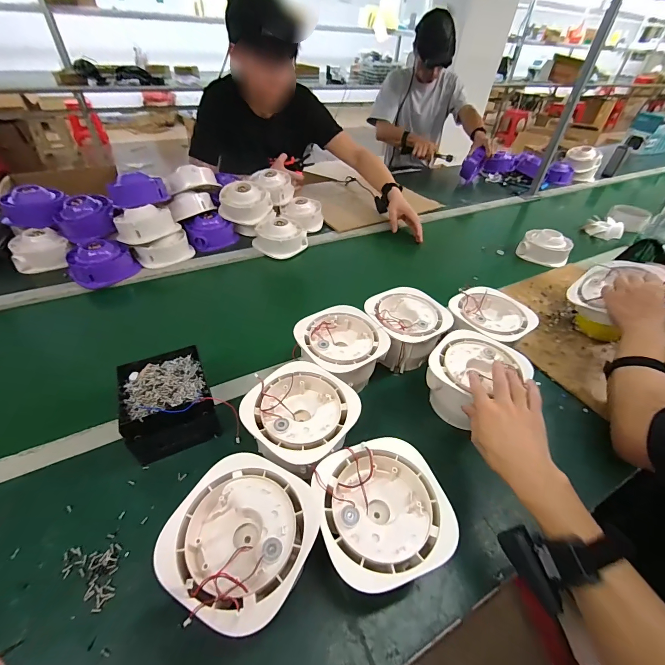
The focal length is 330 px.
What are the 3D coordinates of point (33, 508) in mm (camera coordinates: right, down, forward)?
(-379, 222, 415)

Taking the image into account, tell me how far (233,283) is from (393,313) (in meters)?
0.576

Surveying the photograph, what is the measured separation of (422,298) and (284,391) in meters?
0.332

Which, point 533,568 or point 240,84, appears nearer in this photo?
point 533,568

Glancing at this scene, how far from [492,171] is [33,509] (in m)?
1.876

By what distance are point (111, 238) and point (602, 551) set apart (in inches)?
41.87

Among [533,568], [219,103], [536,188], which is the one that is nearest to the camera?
[533,568]

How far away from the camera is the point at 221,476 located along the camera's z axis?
0.367 meters

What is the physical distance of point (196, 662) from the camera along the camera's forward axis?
32.7 cm

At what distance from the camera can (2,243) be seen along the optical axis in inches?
32.11

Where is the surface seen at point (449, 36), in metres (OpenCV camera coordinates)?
(0.490, -1.243, 1.379)

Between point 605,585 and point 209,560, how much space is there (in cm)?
35.4

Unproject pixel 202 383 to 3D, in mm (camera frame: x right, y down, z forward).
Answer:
(-197, 78, 497)

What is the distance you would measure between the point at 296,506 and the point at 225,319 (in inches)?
30.80

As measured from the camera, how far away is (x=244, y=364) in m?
1.100

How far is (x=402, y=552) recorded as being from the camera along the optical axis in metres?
0.321

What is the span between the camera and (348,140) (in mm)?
1174

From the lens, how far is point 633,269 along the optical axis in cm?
67.2

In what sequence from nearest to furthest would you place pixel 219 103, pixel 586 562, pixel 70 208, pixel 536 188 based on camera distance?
1. pixel 586 562
2. pixel 70 208
3. pixel 219 103
4. pixel 536 188

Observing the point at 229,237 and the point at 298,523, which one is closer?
the point at 298,523

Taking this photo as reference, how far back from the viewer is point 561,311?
0.785 metres

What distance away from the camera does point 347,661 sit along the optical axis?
0.329m
